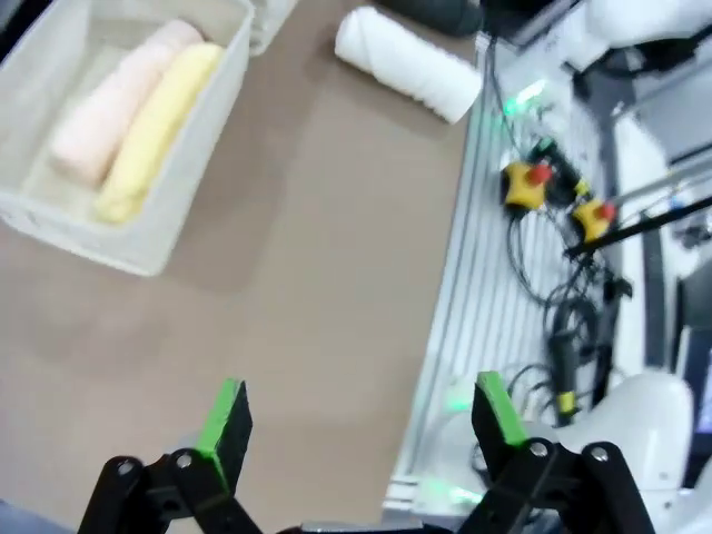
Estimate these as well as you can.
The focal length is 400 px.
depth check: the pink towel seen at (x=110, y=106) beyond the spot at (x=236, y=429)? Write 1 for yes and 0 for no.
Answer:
1
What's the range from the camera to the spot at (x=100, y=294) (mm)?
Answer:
361 millimeters
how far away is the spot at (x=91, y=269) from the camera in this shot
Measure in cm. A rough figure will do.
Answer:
36 centimeters
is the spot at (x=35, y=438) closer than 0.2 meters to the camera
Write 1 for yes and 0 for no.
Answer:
0
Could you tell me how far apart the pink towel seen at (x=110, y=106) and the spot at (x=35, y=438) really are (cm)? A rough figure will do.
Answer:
35 centimeters
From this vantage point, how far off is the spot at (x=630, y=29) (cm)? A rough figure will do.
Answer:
50 centimeters
